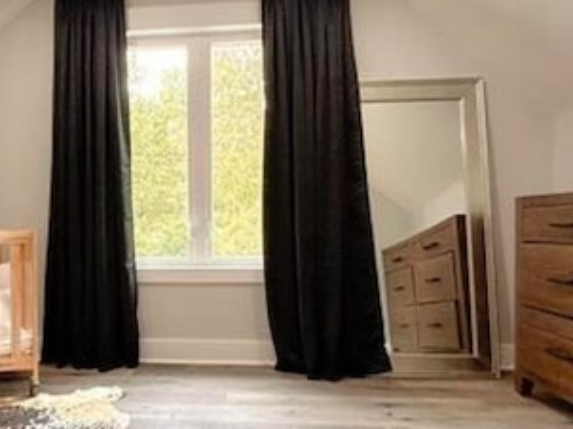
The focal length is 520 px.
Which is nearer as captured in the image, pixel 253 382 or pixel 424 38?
pixel 253 382

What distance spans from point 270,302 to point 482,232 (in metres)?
1.25

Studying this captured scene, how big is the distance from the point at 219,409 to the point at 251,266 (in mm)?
987

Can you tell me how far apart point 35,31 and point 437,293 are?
2.84 meters

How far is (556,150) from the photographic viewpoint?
330 centimetres

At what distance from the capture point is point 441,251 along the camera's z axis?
125 inches

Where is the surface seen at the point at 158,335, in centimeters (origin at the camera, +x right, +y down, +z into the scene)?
(-79, 73, 302)

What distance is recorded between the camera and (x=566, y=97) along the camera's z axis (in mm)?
3173

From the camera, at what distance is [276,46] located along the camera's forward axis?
9.90 feet

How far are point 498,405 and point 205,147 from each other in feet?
6.57

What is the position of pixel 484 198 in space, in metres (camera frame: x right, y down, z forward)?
(1.05, -0.08, 3.20)

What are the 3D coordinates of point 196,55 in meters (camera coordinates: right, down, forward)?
(-0.57, -0.96, 3.15)

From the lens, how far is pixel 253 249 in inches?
124

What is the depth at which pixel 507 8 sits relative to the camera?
9.12 ft

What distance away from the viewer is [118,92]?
2904 mm

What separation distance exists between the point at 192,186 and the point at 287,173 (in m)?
0.59

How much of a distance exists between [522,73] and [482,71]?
0.64 ft

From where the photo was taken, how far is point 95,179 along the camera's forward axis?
2.85m

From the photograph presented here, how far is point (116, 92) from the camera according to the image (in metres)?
2.90

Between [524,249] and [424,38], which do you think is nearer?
[524,249]
